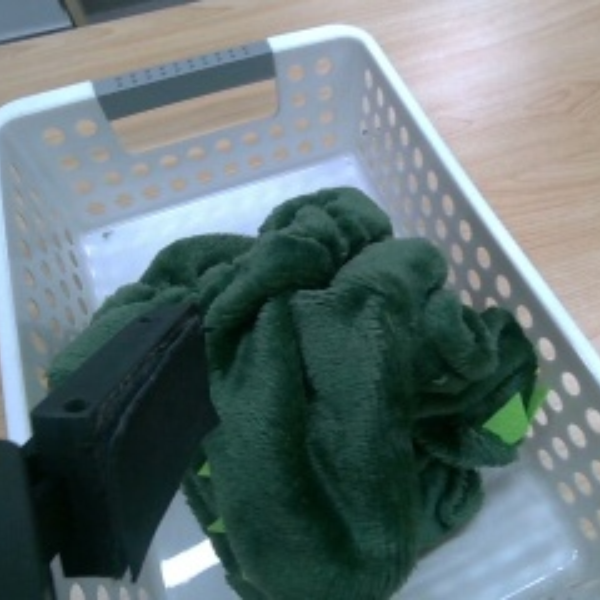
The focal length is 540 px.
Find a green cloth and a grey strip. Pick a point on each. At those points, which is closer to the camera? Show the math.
Green cloth: pixel (376, 378), depth ≈ 13.4 cm
Grey strip: pixel (151, 88), depth ≈ 23.7 cm
Compare the depths: 13.4 < 23.7
Closer: green cloth
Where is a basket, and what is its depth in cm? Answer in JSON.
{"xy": [586, 531], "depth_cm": 20.1}
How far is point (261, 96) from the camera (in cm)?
32.8
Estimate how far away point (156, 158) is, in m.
0.262
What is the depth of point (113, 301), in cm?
20.9
